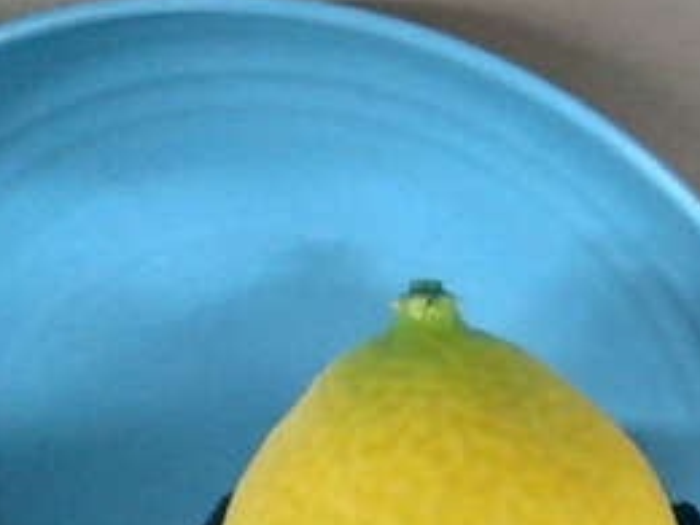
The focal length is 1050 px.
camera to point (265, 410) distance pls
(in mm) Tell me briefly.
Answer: It's about 190 millimeters away.
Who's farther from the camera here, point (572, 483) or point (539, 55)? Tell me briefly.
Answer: The more distant is point (539, 55).
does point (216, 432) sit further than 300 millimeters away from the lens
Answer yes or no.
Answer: no
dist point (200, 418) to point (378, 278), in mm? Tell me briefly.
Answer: I get 42 millimeters.
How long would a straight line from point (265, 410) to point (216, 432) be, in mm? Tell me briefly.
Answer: About 10 millimeters, straight-line.
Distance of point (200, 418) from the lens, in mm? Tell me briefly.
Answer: The depth is 193 millimeters.
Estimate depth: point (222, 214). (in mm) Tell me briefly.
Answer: Maybe 179 millimeters.
